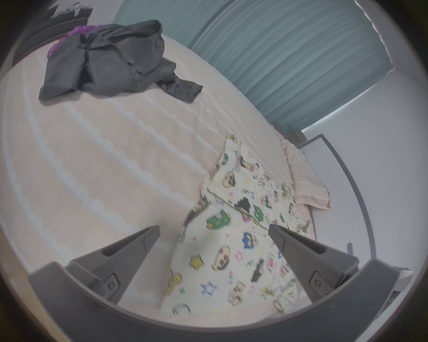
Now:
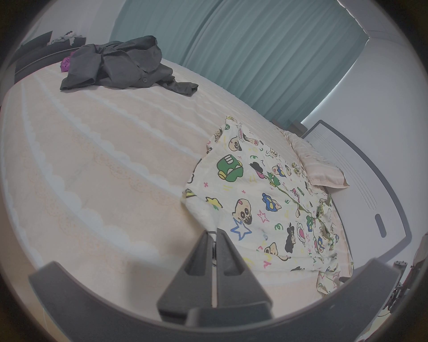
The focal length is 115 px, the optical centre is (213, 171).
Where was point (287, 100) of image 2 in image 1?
[294, 106]
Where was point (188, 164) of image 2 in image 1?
[180, 217]
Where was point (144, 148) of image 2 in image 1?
[136, 204]
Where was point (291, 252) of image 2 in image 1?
[256, 281]
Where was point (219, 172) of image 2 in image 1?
[208, 225]
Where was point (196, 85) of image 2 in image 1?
[200, 87]
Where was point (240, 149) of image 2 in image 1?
[233, 184]
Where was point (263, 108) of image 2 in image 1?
[268, 108]
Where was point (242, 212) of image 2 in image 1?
[221, 260]
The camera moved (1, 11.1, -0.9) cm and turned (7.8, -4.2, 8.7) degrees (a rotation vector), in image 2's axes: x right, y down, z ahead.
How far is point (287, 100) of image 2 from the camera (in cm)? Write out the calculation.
Same point in image 1: (294, 106)
Lens distortion: too large to triangulate
Estimated depth ≈ 120.8 cm
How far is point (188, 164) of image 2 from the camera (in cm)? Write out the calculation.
Same point in image 1: (180, 217)
Lens distortion: small
Without the rotation = (180, 217) rotated by (-7.8, 4.2, -8.7) degrees = (196, 240)
Disparity in y = 240 - 164 = 76 px
Pixels from centre = 240 - 171 = 69 px
Depth = (focal length × move down - pixels from centre × move ahead) / disparity = (115 × 11.1 - 69 × (-0.9)) / 76 = (1276.5 - (-62.1)) / 76 = 1338.6 / 76 = 17.6 cm
